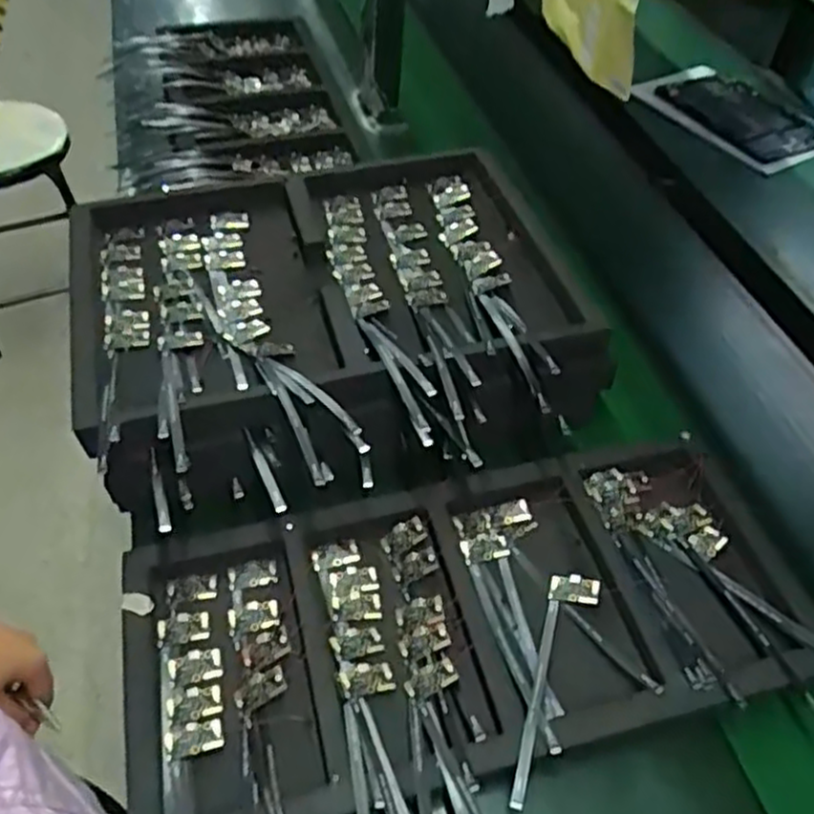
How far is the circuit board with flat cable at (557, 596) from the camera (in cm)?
52.9
